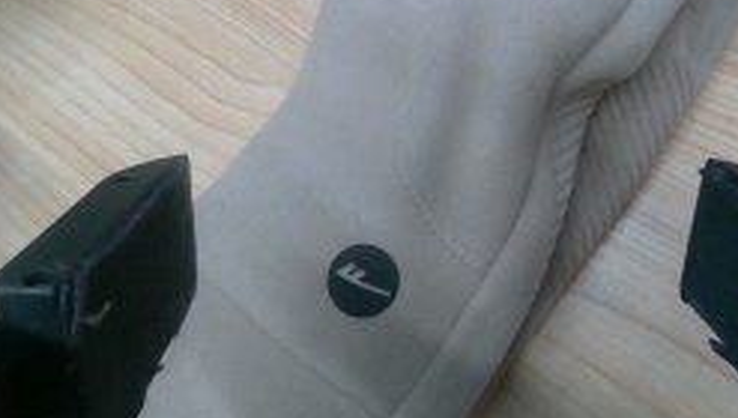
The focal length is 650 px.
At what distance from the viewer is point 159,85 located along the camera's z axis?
21.3 cm

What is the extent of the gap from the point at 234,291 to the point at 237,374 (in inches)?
0.71

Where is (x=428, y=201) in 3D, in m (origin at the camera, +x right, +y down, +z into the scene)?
(0.013, -0.002, 0.139)

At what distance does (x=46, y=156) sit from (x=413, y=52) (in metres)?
0.132

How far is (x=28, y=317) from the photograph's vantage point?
0.216 feet

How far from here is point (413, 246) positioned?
13.7cm

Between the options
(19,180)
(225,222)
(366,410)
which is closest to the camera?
(366,410)

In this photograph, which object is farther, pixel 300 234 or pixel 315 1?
pixel 315 1

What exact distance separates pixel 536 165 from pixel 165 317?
0.085 meters

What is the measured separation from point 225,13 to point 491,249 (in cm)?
13.7

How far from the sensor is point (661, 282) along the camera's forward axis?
0.149m

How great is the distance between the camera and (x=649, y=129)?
0.522ft

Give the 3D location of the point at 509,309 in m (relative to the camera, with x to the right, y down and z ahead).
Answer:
(0.029, 0.020, 0.136)

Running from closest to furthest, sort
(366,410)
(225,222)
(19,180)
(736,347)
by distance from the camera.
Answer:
(736,347) → (366,410) → (225,222) → (19,180)

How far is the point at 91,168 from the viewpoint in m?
0.204

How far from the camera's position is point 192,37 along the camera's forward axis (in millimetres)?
219

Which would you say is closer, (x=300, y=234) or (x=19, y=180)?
(x=300, y=234)

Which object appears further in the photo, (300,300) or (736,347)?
(300,300)

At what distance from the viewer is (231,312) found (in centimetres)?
14.5

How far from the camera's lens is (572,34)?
0.138 meters

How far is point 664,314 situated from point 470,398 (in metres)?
0.049

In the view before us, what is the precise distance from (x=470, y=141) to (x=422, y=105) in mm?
14

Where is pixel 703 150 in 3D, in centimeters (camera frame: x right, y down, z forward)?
(8.4, -1.5, 16.0)
